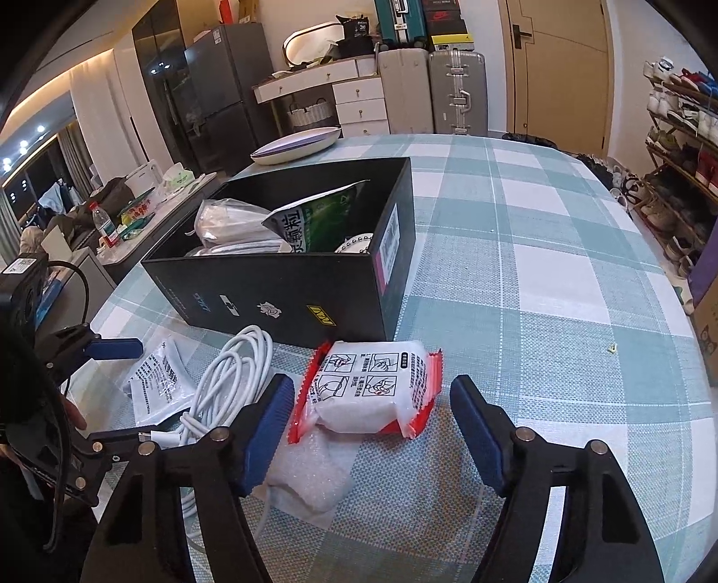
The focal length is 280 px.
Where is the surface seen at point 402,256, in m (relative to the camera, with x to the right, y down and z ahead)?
(0.019, -0.034, 0.170)

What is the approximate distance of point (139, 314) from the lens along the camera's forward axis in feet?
0.74

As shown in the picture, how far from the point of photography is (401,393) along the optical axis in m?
0.10

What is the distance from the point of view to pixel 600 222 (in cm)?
21.9

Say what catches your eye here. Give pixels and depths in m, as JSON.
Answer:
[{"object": "green pouch", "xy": [323, 216], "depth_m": 0.156}]

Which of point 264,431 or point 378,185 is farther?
point 378,185

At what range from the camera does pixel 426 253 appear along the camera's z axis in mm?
214

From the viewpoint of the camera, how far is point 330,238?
0.17 m

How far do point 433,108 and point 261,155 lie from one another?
146.5 centimetres

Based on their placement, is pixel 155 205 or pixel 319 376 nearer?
pixel 319 376

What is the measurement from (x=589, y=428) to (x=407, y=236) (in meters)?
0.17

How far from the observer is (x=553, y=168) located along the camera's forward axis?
32.1cm

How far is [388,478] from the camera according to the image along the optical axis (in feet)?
0.37

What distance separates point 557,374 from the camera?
130 millimetres

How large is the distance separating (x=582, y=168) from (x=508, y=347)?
428mm

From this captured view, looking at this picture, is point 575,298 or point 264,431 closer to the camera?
point 264,431

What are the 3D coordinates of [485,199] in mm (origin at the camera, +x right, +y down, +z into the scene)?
(122, -121, 264)

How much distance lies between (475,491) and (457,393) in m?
0.05
